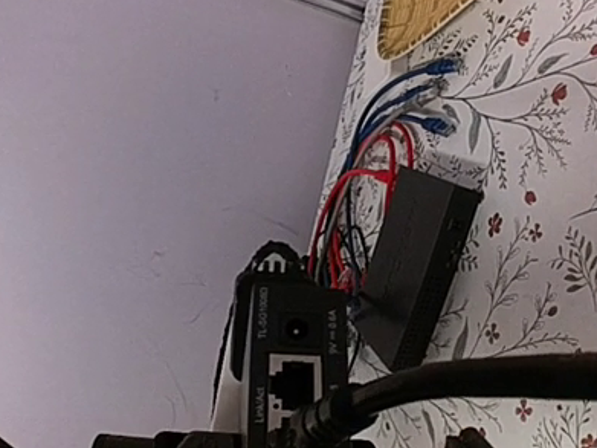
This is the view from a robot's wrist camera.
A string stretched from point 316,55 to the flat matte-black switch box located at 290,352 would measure 71.4 centimetres.
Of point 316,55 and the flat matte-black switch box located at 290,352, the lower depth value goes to the flat matte-black switch box located at 290,352.
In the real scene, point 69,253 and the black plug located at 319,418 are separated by 68.7 centimetres, point to point.
